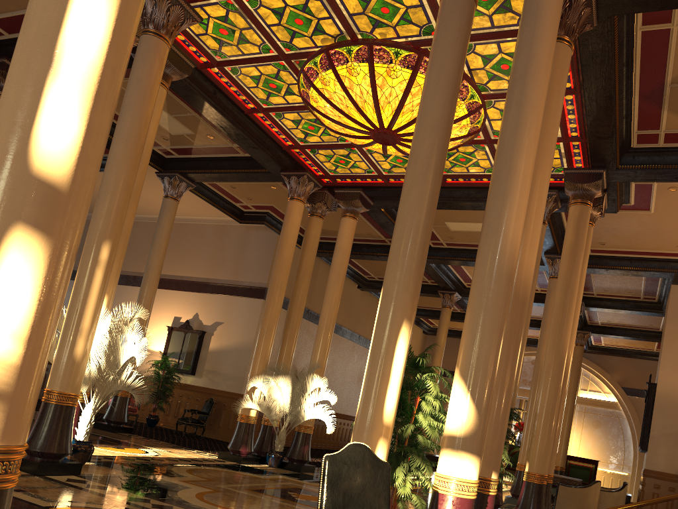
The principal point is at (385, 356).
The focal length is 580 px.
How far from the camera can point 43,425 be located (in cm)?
644

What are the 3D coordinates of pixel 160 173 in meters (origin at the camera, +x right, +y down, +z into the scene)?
(-5.14, -4.16, 13.08)

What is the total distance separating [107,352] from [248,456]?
444 centimetres

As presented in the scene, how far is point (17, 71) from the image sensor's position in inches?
77.2

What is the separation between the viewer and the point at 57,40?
6.46 feet

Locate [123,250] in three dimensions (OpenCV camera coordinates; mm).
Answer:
(-3630, -1469, 7964)

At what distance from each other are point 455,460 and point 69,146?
348 centimetres

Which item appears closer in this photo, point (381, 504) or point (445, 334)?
point (381, 504)

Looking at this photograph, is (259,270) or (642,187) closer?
(642,187)

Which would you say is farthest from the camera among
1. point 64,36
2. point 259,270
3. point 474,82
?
point 259,270

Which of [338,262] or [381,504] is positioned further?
[338,262]

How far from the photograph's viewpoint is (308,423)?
1163 centimetres

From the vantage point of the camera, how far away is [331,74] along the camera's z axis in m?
8.15

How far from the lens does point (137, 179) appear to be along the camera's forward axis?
26.3 feet

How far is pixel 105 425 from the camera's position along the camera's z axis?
12370mm

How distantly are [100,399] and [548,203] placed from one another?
26.2 ft

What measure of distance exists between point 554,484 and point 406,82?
52.9 ft

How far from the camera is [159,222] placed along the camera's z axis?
13.0m

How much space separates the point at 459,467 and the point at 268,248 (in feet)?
42.3

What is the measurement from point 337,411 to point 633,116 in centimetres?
1472

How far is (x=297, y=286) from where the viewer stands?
483 inches

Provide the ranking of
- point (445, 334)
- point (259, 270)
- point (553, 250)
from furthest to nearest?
point (445, 334) → point (259, 270) → point (553, 250)

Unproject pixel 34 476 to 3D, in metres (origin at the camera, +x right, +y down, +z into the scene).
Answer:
(-3.74, 1.28, 6.18)
